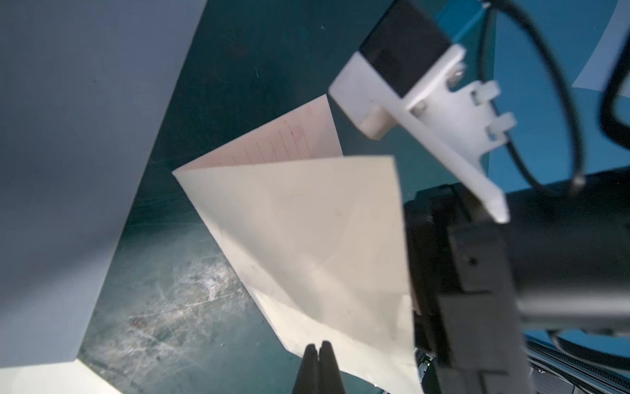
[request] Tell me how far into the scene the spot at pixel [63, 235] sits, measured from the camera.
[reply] 9.3 centimetres
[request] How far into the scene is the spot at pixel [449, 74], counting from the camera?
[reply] 9.2 centimetres
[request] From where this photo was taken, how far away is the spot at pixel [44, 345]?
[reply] 9.3 centimetres
